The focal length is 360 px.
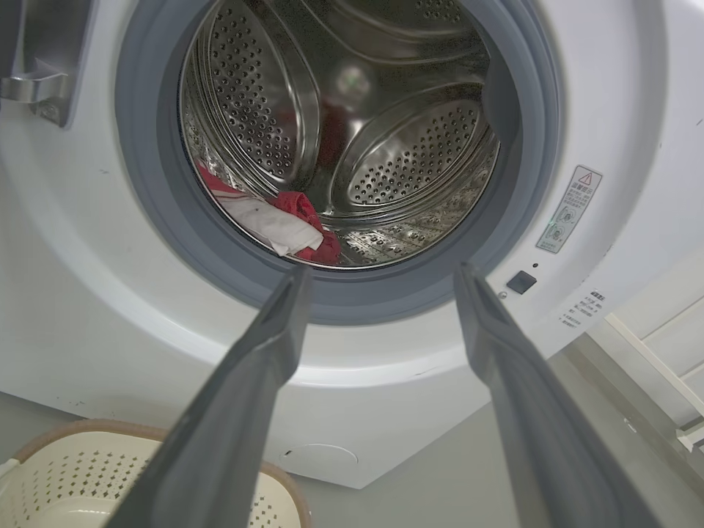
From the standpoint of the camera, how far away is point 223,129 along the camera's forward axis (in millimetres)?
661

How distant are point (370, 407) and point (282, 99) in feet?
1.716

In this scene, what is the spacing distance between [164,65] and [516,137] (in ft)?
0.859

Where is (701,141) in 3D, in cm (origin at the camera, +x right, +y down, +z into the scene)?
(26.6, -9.4, 23.8)

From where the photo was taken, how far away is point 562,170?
0.278m

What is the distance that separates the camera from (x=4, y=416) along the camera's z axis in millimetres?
455

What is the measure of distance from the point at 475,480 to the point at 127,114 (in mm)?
863

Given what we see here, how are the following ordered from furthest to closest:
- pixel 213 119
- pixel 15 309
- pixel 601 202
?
pixel 213 119 > pixel 15 309 > pixel 601 202

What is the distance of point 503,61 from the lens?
0.235 metres

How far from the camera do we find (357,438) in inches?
19.29

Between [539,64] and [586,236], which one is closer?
[539,64]

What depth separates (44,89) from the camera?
9.61 inches

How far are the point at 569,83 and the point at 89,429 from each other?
0.527 metres

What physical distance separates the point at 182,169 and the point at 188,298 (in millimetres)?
127

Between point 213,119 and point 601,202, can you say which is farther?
point 213,119

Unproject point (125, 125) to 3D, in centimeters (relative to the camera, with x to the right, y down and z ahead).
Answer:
(-16.5, -10.2, 27.3)

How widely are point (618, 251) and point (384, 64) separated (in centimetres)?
48.0

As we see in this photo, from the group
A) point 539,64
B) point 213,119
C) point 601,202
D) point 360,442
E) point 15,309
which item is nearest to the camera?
point 539,64

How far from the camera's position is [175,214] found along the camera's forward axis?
0.321 m

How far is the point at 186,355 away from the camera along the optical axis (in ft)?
1.290

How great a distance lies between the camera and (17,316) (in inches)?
14.57

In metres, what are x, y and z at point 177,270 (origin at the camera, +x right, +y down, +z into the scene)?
(-0.162, 0.006, 0.355)
